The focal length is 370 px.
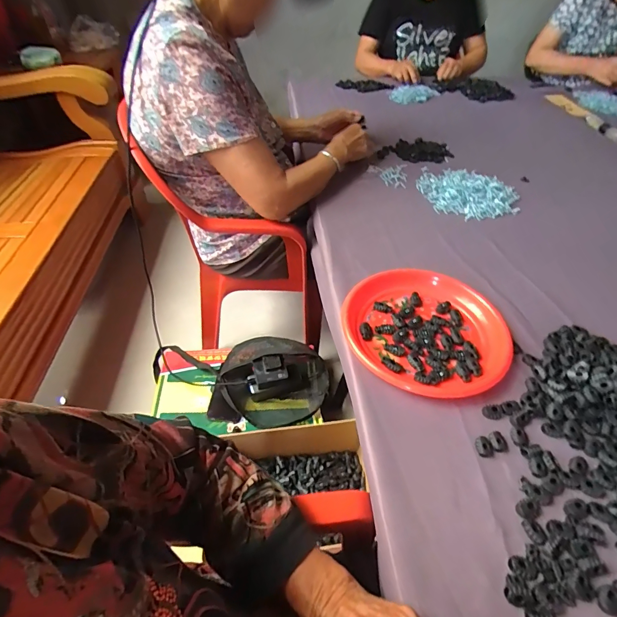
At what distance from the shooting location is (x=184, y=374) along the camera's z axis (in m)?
1.01

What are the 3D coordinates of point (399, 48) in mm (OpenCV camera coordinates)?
(356, -1018, 1446)

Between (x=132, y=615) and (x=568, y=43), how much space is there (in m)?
2.15

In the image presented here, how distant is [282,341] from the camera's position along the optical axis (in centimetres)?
101.8

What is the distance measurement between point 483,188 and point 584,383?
19.62 inches

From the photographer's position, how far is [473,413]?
452 millimetres

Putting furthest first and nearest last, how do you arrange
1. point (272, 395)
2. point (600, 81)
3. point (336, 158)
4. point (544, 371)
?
point (600, 81) → point (272, 395) → point (336, 158) → point (544, 371)

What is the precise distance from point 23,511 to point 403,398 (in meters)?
0.39

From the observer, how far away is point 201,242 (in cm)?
89.5

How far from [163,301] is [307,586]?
161.3 cm

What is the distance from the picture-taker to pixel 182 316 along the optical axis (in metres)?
1.74

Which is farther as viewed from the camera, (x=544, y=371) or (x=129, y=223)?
(x=129, y=223)

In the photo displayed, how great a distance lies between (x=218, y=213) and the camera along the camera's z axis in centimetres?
84.9

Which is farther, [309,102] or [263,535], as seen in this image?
[309,102]

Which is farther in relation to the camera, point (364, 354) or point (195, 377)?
point (195, 377)

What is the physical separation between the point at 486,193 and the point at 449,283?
0.34 meters

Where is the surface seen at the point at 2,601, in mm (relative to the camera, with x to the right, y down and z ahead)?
(-123, 118, 148)

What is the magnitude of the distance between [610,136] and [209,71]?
1.22 m

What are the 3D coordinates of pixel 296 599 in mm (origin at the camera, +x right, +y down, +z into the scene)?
(-10, 246, 311)

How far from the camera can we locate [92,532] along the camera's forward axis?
0.20 m

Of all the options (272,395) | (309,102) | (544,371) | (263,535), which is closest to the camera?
(263,535)

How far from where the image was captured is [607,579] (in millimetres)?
339

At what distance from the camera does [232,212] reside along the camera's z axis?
0.84 metres
